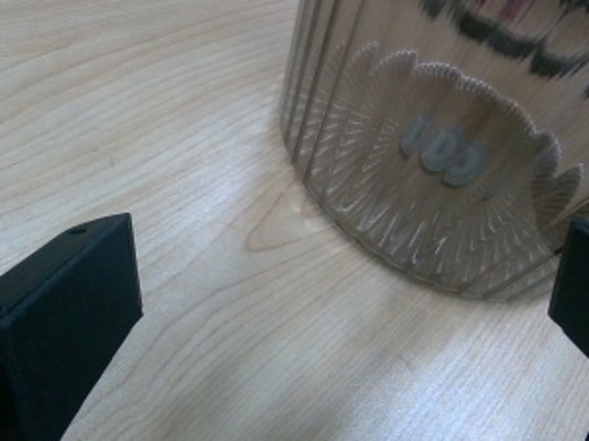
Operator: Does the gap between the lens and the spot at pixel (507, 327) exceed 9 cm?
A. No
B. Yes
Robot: B. Yes
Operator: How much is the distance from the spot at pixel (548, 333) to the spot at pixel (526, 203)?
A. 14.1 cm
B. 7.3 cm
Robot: B. 7.3 cm
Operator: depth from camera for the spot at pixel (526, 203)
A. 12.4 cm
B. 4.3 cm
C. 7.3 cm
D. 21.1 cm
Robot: A. 12.4 cm
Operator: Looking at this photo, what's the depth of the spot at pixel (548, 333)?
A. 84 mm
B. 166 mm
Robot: B. 166 mm
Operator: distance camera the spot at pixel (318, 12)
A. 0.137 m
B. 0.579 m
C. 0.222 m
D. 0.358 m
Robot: A. 0.137 m
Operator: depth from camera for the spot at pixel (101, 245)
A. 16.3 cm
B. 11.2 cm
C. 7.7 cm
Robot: C. 7.7 cm
